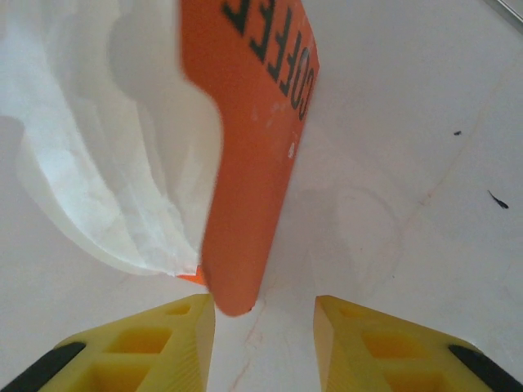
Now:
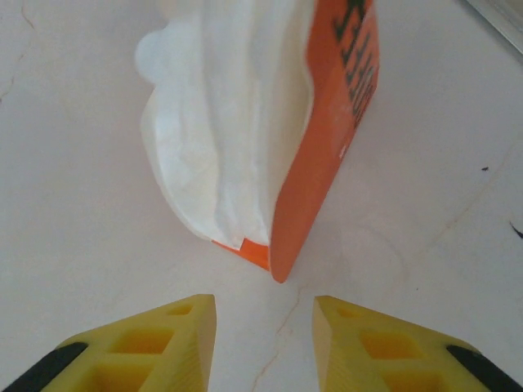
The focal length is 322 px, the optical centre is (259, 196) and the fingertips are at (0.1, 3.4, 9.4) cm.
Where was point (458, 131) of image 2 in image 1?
[425, 94]
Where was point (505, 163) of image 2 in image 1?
[479, 125]
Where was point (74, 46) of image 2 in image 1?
out of view
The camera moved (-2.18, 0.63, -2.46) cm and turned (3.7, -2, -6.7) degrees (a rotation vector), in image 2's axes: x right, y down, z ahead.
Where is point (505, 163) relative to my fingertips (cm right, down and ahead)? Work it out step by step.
Match in image 1: (479, 125)
Lens distortion: small
Without the rotation = (479, 125) rotated by (-3.7, 2, 6.7) degrees = (499, 172)
Shift in y = 172 − 163 = 9 px, too small to triangulate
Depth by eye ≈ 18.4 cm
Right of the camera = (x − centre x) × depth ÷ focal length = (505 − 259) × 18.4 ÷ 322 = 14.1 cm
Down from the camera = (y − centre y) × depth ÷ focal length = (163 − 196) × 18.4 ÷ 322 = -1.9 cm
From the fingertips = (right, down, depth) − fingertips = (14.1, -1.9, 18.4) − (0.1, 3.4, 9.4) = (14.0, -5.3, 9.0) cm
Is that point where the fingertips would close? no
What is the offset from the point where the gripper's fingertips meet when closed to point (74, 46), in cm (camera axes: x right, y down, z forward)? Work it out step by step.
Match in image 1: out of view, so can't triangulate
Depth by eye ≈ 24.7 cm
Right of the camera ≈ -14.4 cm
Down from the camera ≈ -11.6 cm
From the fingertips = (right, down, depth) − fingertips = (-14.4, -11.6, 24.7) − (0.1, 3.4, 9.4) = (-14.5, -15.0, 15.3) cm
Is that point where the fingertips would close? no
